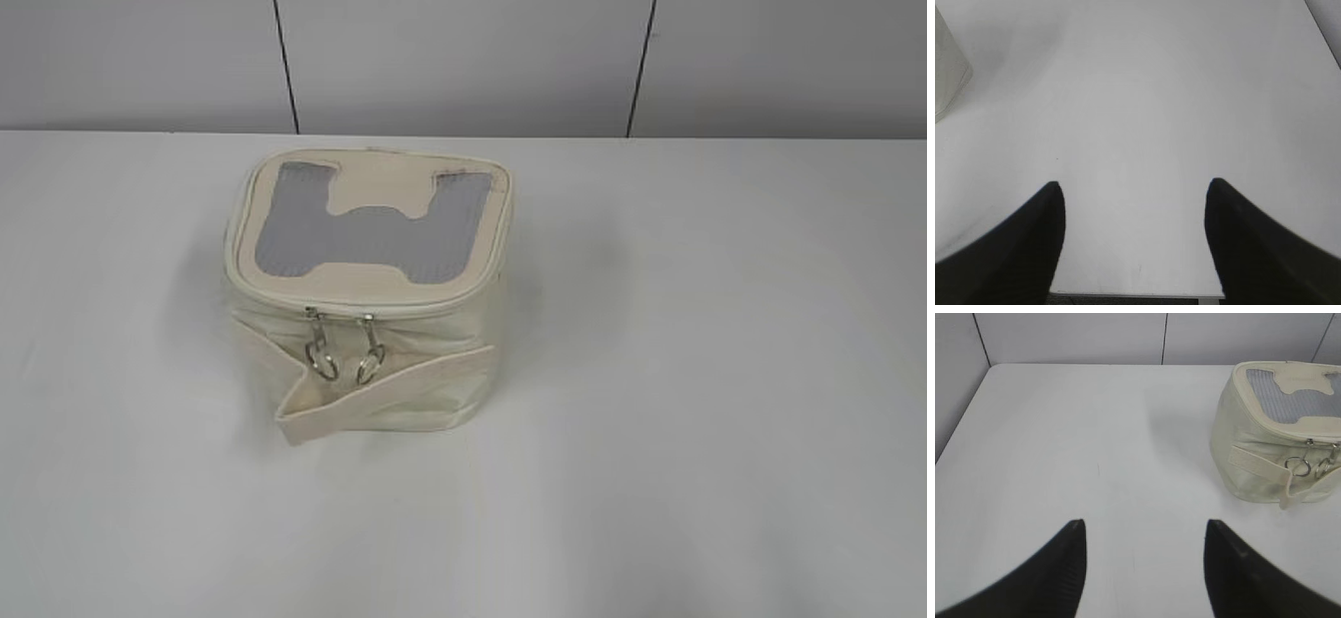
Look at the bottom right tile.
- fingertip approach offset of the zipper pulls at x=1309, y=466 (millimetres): 244
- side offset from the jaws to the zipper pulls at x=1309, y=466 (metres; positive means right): +0.198
